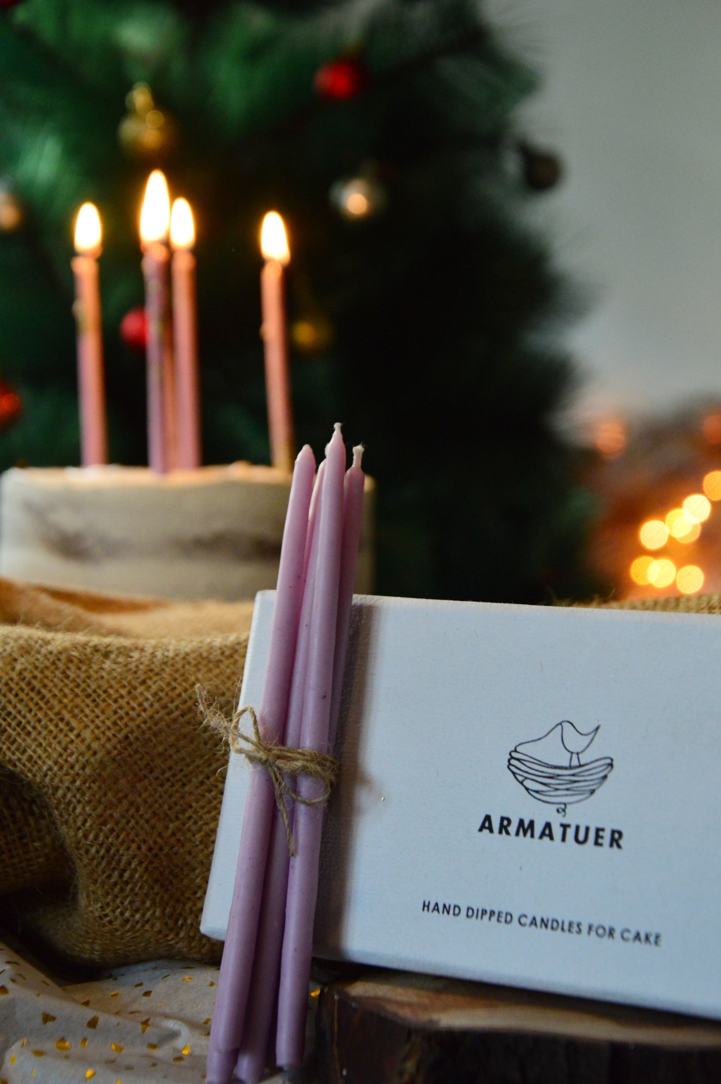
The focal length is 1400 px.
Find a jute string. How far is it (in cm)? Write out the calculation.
Pixel: (271, 757)
Edges: (195, 690), (325, 800)
Size in the image = √((325 - 195)² + (800 - 690)²) = 170 px
True size ≈ 4.3 cm
Distance = focal length · true size / size in the image = 1400 · 4.3 / 170 = 35.4 cm
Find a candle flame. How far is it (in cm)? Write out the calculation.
Pixel: (155, 208)
Edges: (152, 240), (158, 169)
Size in the image = √((158 - 152)² + (240 - 169)²) = 71 px
True size ≈ 2.8 cm
Distance = focal length · true size / size in the image = 1400 · 2.8 / 71 = 55.2 cm
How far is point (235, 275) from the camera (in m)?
0.80
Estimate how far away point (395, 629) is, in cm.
36.8
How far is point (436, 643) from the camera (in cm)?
36.4
